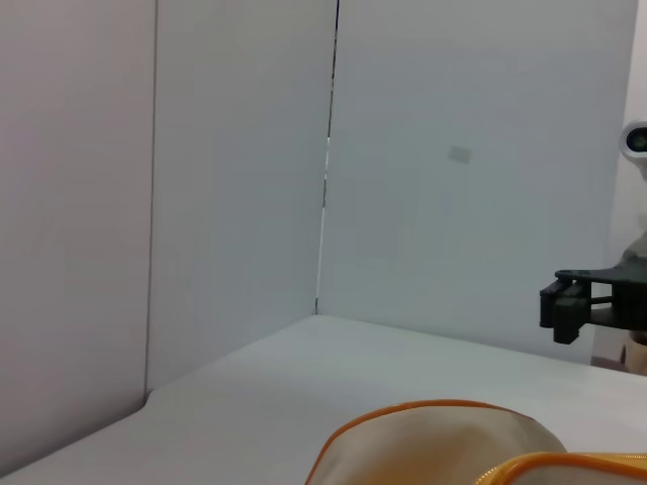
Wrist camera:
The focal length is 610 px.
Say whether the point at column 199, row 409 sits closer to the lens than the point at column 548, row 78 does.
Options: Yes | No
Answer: Yes
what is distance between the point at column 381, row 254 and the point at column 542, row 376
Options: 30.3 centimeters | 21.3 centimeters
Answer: 30.3 centimeters
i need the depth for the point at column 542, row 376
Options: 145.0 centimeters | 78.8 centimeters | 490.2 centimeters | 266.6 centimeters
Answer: 78.8 centimeters
